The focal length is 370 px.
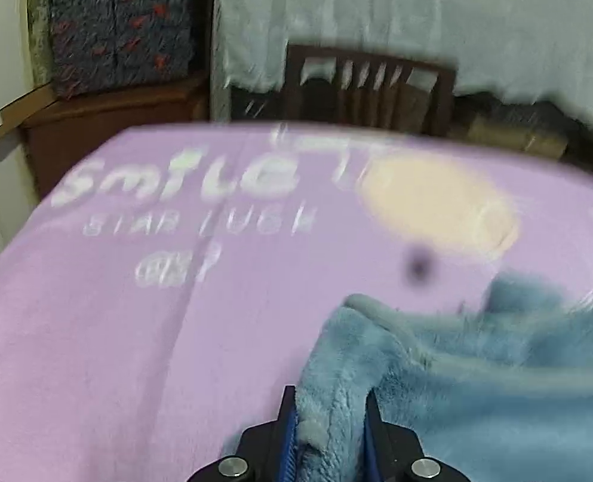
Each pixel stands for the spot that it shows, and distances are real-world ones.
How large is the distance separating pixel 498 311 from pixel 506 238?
0.156 m

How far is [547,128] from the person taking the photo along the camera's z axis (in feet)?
3.007

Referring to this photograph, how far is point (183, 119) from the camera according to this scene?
94.4 cm

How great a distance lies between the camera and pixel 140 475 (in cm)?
12.2

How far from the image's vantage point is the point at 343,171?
342 millimetres

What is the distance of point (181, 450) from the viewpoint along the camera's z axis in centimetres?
13.4

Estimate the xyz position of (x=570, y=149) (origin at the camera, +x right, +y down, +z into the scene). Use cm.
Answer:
(88.3, -35.0, 94.6)

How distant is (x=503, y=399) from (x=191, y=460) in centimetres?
13.4

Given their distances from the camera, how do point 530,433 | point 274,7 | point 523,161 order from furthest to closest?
point 274,7
point 523,161
point 530,433

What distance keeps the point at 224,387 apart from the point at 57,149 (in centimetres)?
116.0

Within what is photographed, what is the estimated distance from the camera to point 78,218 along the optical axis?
27.6 centimetres

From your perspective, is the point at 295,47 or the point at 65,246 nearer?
the point at 65,246

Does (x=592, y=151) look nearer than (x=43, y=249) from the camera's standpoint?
No

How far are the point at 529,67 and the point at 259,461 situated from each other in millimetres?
1110

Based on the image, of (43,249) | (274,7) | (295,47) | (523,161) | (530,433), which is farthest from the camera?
(274,7)

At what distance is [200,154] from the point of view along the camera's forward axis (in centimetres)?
36.1

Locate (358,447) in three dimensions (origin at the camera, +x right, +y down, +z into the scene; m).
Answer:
(0.017, 0.057, 0.089)

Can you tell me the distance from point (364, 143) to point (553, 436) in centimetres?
34.2

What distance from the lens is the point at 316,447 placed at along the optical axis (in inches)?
3.46

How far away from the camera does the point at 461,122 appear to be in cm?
98.2

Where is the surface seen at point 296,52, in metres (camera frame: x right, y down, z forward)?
(-0.007, -0.356, 0.628)

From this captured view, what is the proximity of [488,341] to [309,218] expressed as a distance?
0.171m

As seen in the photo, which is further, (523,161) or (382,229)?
(523,161)
